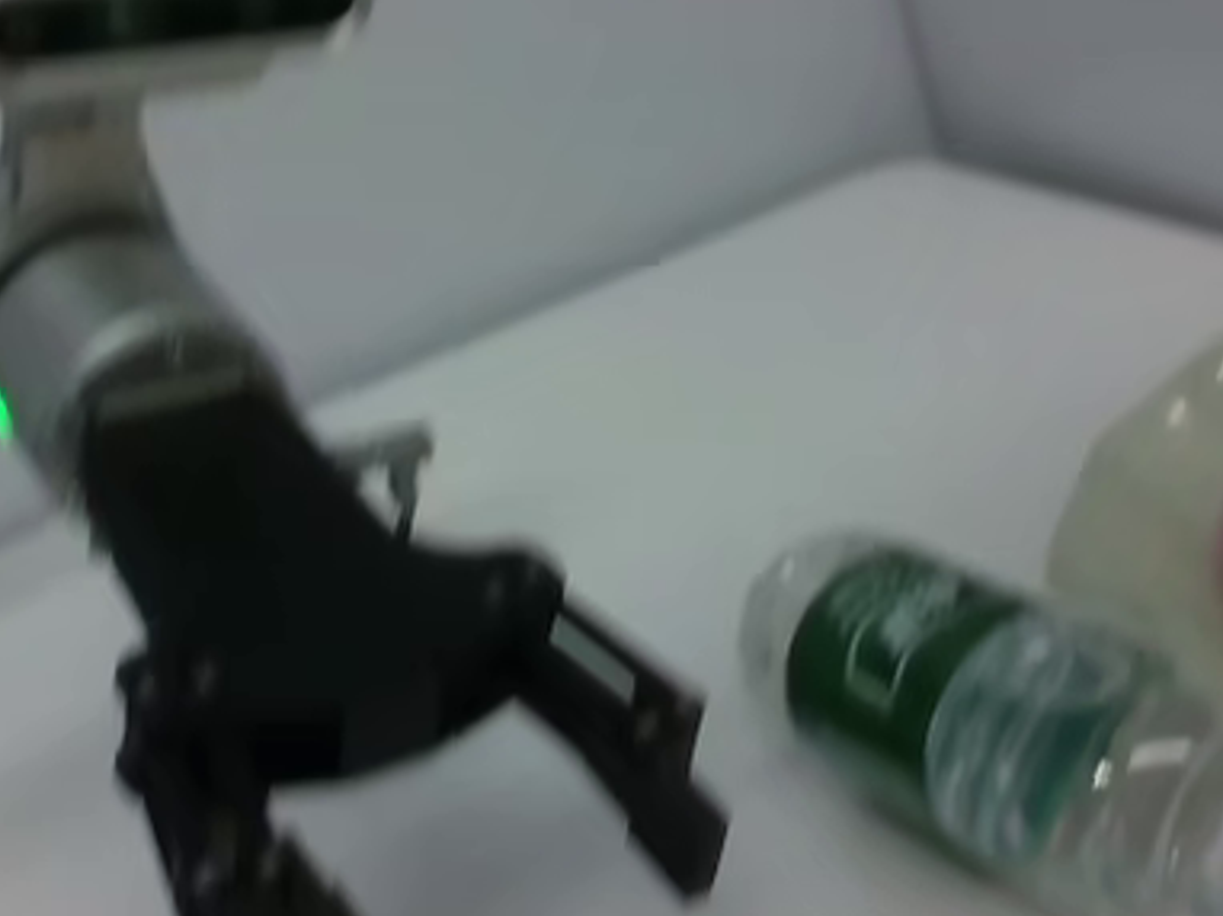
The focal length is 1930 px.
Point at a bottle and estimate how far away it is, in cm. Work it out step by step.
Position in the image: (1042, 741)
Opposite edges: (1022, 889), (1160, 655)
Size in pixels = √((1160 − 1022)² + (889 − 655)²) = 272 px
Physical size ≈ 5.8 cm
Depth = focal length × physical size / size in pixels = 1930 × 5.8 / 272 = 41.2 cm
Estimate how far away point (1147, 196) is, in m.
0.78
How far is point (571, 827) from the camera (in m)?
0.52
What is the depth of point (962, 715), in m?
0.42
